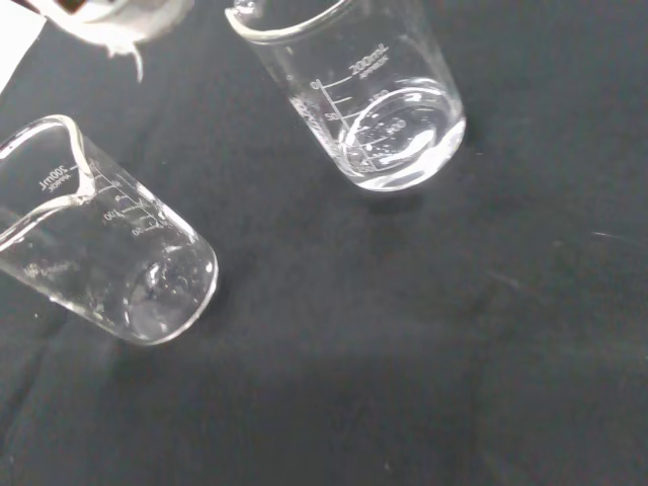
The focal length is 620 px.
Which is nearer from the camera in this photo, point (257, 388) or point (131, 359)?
point (257, 388)

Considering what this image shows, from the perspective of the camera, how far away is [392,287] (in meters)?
0.25

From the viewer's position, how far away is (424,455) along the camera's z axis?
0.21 m

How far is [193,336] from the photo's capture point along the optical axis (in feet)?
0.95

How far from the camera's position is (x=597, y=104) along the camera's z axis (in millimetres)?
255

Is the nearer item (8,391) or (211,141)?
(8,391)

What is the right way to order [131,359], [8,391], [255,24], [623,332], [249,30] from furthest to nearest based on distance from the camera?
[8,391]
[131,359]
[255,24]
[249,30]
[623,332]

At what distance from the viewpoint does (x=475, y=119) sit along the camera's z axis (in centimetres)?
28.2

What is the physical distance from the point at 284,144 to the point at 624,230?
0.18 meters

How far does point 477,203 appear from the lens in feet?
0.84

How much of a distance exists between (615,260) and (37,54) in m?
0.55

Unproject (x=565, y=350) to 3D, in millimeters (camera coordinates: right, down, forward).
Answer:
(79, 36, 208)

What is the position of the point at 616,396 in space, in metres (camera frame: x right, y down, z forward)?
(0.089, 0.047, 0.193)

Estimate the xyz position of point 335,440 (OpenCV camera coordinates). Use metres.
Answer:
(0.003, 0.073, 0.229)

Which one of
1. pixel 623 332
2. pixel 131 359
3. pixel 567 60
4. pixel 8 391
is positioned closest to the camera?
pixel 623 332

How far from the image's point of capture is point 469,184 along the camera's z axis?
0.865 feet

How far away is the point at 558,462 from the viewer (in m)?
0.19

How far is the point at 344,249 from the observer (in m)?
0.28

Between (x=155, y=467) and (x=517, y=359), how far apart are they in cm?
15.5

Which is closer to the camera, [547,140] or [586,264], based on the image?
[586,264]

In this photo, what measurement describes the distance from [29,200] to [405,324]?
18.1 centimetres

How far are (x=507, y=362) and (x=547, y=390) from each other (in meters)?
0.02

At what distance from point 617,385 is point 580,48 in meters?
0.16
